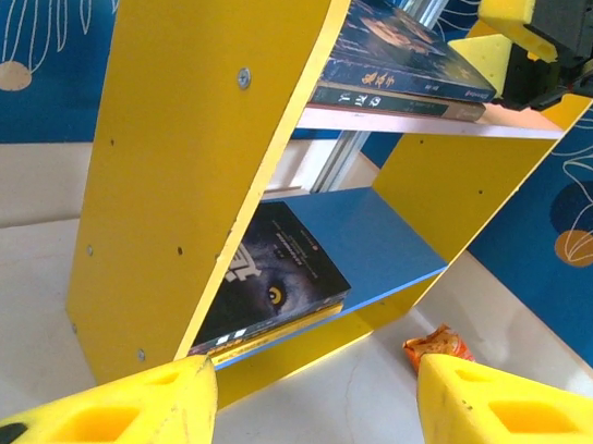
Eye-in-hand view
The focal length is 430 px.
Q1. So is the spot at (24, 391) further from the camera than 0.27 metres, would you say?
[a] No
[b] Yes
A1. b

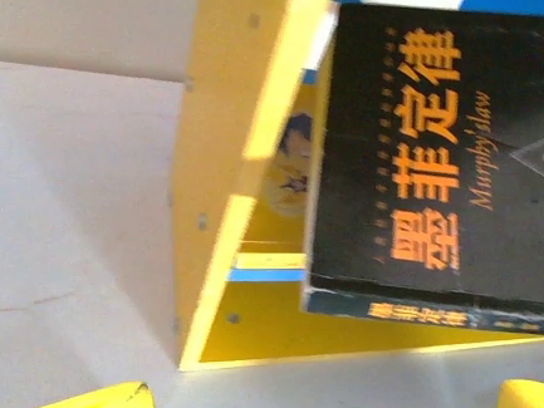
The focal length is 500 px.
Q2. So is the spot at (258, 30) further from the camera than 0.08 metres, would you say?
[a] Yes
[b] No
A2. a

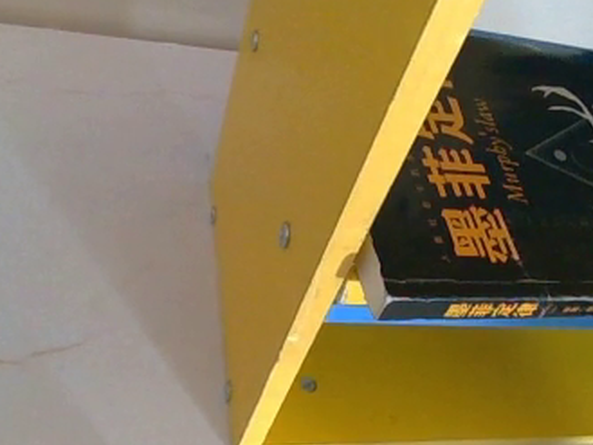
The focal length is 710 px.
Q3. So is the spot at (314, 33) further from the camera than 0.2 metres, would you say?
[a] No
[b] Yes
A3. b

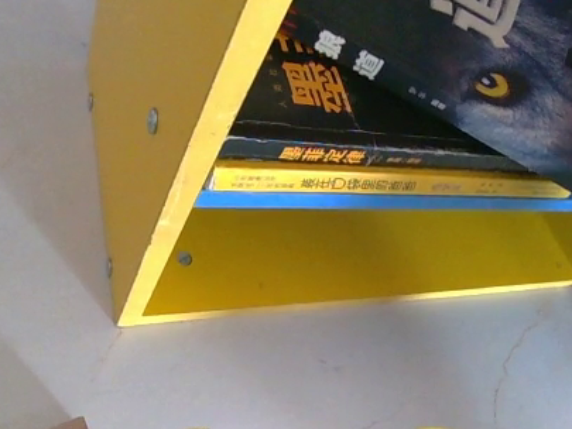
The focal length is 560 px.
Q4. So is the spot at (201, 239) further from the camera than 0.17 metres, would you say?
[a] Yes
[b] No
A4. a

